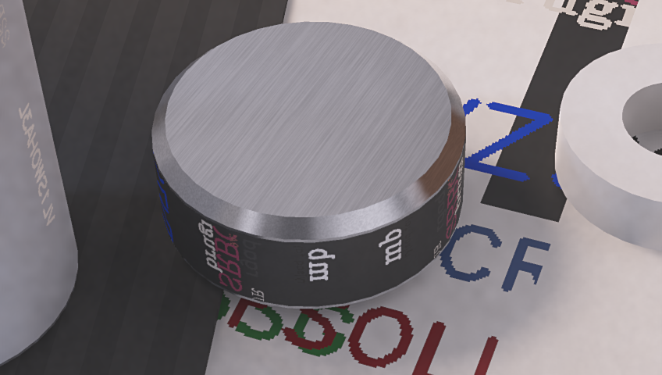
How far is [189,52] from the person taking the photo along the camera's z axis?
0.47 m

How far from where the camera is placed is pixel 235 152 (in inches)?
15.41

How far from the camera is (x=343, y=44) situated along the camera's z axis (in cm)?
42.1

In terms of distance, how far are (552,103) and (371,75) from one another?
73 mm

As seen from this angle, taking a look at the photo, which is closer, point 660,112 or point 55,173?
point 55,173

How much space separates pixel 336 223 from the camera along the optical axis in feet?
1.23

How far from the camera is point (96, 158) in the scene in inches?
17.38

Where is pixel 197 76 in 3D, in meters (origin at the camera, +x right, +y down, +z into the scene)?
(-0.037, -0.031, 0.413)

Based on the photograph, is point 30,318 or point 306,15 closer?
point 30,318

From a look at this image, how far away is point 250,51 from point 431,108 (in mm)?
56

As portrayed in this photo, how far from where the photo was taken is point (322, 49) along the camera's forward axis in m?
0.42

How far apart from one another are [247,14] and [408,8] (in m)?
0.05

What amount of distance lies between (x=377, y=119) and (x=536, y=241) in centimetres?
5.9

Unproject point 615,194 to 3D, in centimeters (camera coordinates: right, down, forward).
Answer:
(7.8, 0.2, 40.7)

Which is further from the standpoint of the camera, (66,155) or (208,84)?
(66,155)

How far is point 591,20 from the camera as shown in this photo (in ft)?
1.59

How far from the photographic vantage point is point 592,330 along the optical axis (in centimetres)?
39.5
